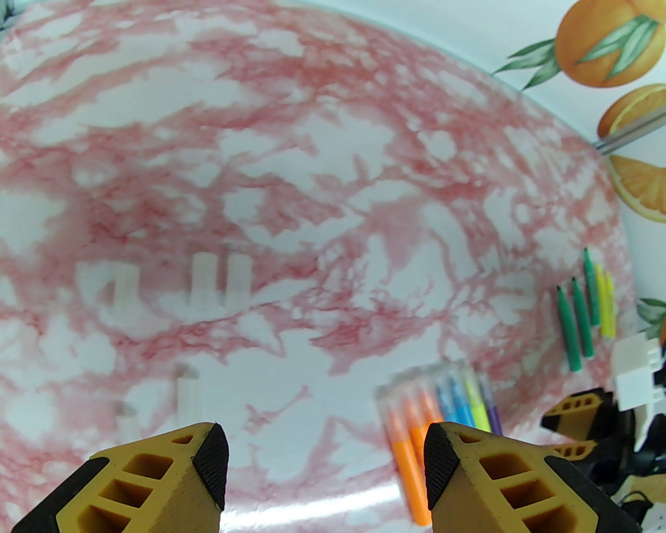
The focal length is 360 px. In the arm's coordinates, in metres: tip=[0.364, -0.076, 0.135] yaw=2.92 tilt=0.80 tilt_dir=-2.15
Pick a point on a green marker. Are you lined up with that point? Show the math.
Green marker: pixel (579, 300)
Where the gripper would land if it went straight down: (236, 391)
Offset right in the picture ≈ 0.424 m
Offset up in the picture ≈ 0.072 m
Picture right, in the arm's axes = (cos(yaw), sin(yaw)) = (cos(2.92), sin(2.92)) = (-0.976, 0.220)
Picture up, in the arm's axes = (-sin(yaw), cos(yaw)) = (-0.220, -0.976)
Move = offset right × picture right + offset up × picture up = 0.424 × (-0.976, 0.220) + 0.072 × (-0.220, -0.976) = (-0.430, 0.023) m
New position = tip + move = (0.364, -0.076) + (-0.430, 0.023) = (-0.066, -0.053) m
Distance to move = √((-0.430)² + 0.023²) = 0.431 m
Lined up (within 0.02 m)? 0.431 ≥ 0.02, so no
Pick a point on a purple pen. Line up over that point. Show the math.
Purple pen: pixel (486, 391)
Where the gripper would land if it went straight down: (236, 391)
Offset right in the picture ≈ 0.221 m
Offset up in the picture ≈ -0.017 m
Picture right, in the arm's axes = (cos(yaw), sin(yaw)) = (cos(2.92), sin(2.92)) = (-0.976, 0.220)
Picture up, in the arm's axes = (-sin(yaw), cos(yaw)) = (-0.220, -0.976)
Move = offset right × picture right + offset up × picture up = 0.221 × (-0.976, 0.220) + (-0.017) × (-0.220, -0.976) = (-0.212, 0.065) m
New position = tip + move = (0.364, -0.076) + (-0.212, 0.065) = (0.152, -0.011) m
Distance to move = √((-0.212)² + 0.065²) = 0.222 m
Lined up before moving (within 0.02 m)? 0.222 ≥ 0.02, so no
